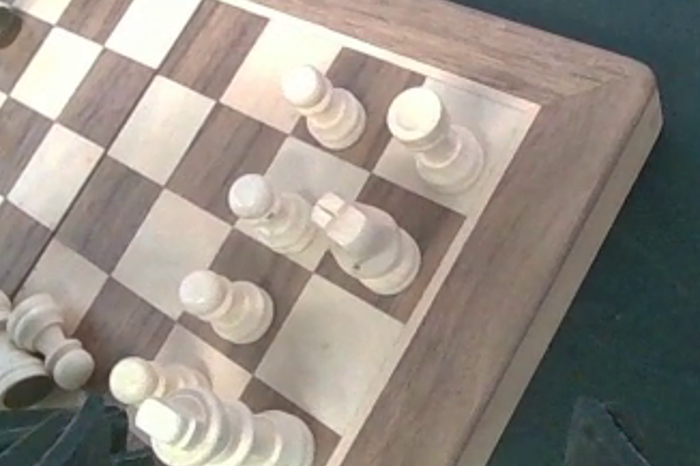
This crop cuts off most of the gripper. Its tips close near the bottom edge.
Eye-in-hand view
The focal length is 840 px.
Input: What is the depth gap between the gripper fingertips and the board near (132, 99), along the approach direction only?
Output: About 18.2 cm, forward only.
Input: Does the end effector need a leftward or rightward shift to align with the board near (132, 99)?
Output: It's left for the board near (132, 99).
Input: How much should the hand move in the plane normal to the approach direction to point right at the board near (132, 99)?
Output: It's 6.6 cm to the left and 3.0 cm down in the gripper's frame.
